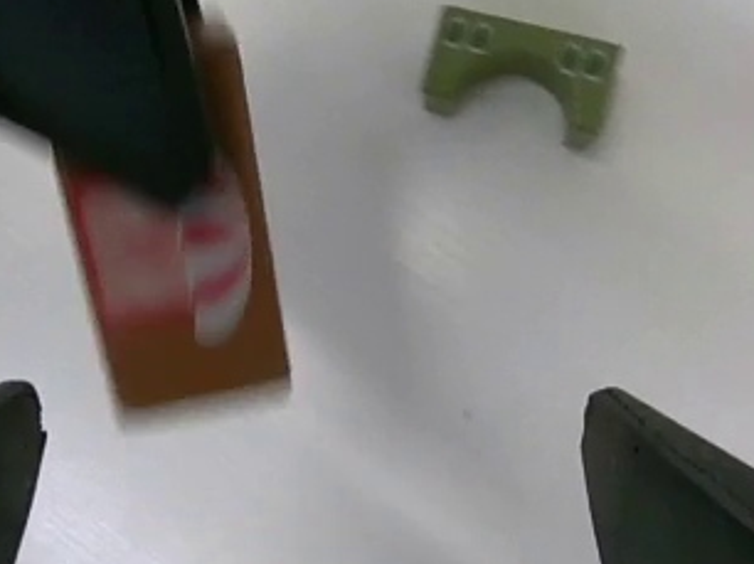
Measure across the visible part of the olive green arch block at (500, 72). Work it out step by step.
Real size ≈ 6.0 cm
Endpoints: (429, 55), (611, 100)
Size in pixels = √((611 - 429)² + (100 - 55)²) = 187 px
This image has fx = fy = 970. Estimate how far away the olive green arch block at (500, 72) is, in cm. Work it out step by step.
Depth = focal length · real size / size in pixels = 970 · 6.0 / 187 = 31.1 cm
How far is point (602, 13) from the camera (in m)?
0.338
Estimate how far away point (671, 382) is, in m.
0.327
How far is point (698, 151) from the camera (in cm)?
33.1
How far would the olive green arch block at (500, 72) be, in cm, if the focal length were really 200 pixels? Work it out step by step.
Depth = focal length · real size / size in pixels = 200 · 6.0 / 187 = 6.4 cm
